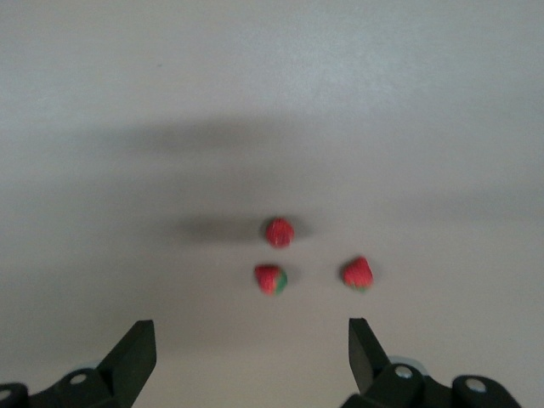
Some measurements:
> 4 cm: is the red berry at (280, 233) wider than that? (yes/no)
no
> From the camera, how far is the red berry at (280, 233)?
13.5 in
